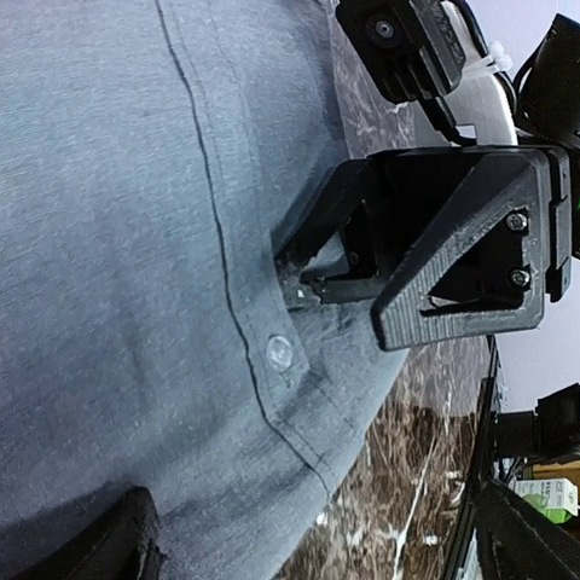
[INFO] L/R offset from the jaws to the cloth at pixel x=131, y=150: Left: 55 mm.
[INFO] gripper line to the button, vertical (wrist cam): Up: 5 mm.
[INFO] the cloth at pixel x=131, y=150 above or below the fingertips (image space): Above.
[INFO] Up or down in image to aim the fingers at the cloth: Up.
